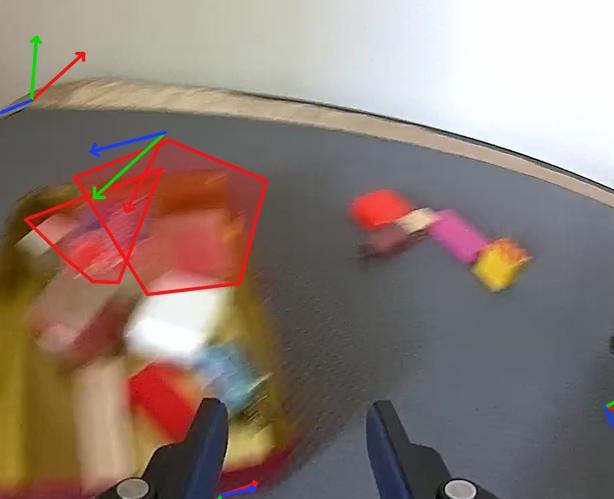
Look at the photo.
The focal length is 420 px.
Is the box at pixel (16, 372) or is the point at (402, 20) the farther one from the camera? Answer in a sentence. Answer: That would be the point at (402, 20).
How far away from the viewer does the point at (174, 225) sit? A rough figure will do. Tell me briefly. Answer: Depth: 32 cm.
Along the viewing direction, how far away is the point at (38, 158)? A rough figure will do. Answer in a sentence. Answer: It's 41 cm away.
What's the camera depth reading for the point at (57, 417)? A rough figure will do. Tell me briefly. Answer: Depth: 21 cm.
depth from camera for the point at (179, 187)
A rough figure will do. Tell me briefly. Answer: 33 cm.
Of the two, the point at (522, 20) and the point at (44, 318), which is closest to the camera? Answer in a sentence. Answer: The point at (44, 318) is nearer.
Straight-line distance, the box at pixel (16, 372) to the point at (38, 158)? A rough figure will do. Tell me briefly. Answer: About 30 cm, straight-line.
